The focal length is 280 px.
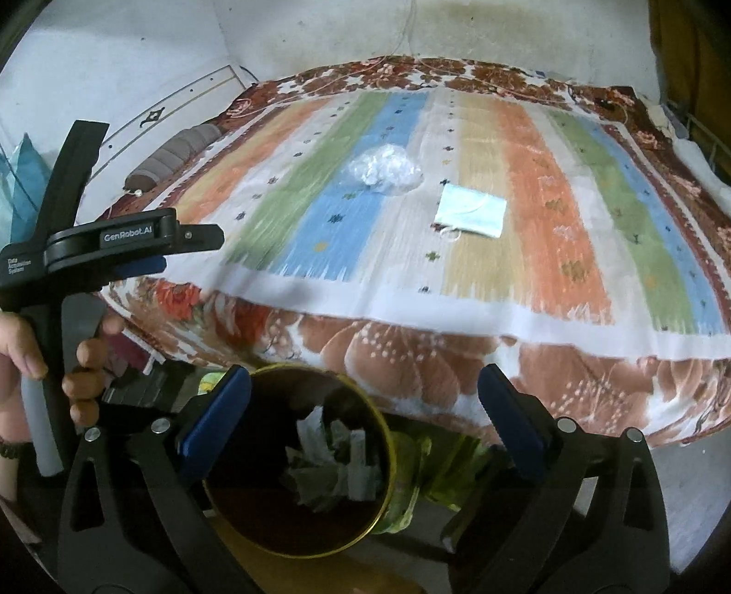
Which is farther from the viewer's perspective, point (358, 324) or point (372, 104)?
point (372, 104)

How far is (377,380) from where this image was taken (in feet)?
0.958

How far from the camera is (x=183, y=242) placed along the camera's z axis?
5.74 inches

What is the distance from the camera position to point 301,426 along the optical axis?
437 millimetres

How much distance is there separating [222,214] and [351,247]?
29.4 centimetres

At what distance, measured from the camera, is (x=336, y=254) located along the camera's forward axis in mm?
352

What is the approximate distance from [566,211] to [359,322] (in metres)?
0.361

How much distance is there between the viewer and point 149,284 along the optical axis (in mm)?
405

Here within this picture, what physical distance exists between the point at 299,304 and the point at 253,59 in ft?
5.052

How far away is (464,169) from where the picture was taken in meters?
0.433

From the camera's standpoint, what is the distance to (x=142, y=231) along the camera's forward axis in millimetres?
107

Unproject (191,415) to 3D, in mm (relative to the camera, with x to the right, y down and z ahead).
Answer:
(-56, 39, 73)

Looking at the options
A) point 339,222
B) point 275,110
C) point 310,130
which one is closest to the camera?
point 339,222

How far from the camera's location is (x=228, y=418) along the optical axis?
88mm

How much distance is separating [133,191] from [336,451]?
1007 mm

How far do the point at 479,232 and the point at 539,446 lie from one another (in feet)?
1.012

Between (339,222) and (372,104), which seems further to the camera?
(372,104)

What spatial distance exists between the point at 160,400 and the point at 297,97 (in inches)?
50.73

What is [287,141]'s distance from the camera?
2.098 ft

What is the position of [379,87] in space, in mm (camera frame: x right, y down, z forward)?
(53, -757, 822)

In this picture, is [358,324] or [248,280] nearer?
[358,324]

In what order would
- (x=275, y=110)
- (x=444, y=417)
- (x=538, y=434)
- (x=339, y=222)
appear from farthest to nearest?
(x=275, y=110) > (x=339, y=222) > (x=444, y=417) > (x=538, y=434)

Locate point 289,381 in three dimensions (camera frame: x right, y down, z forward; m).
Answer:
(-0.104, 0.116, 0.369)
